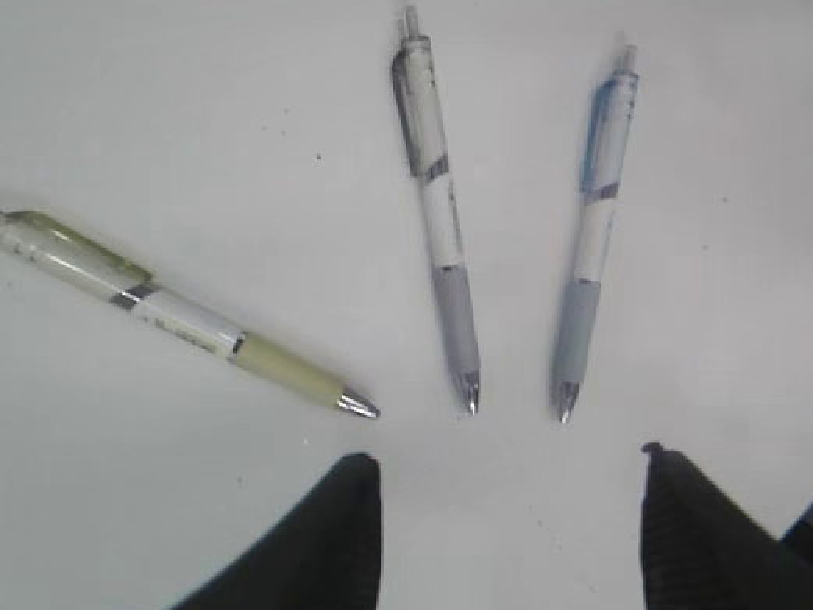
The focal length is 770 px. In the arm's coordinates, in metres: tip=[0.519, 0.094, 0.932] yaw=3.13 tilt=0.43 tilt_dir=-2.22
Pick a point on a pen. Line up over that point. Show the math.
Pen: at (414, 81)
Spot straight below the gripper: (388, 377)
Offset right in the picture ~ 0.009 m
Offset up in the picture ~ 0.109 m
Picture right, in the arm's axes = (cos(yaw), sin(yaw)) = (cos(3.13), sin(3.13)) = (-1.000, 0.012)
Picture up, in the arm's axes = (-sin(yaw), cos(yaw)) = (-0.012, -1.000)
Move = offset right * picture right + offset up * picture up = 0.009 * (-1.000, 0.012) + 0.109 * (-0.012, -1.000) = (-0.010, -0.109) m
Goal = tip + move = (0.519, 0.094) + (-0.010, -0.109) = (0.509, -0.015) m
Distance to move = sqrt((-0.010)**2 + (-0.109)**2) = 0.109 m
Lined up before the move (within 0.02 m)? 0.109 >= 0.02, so no
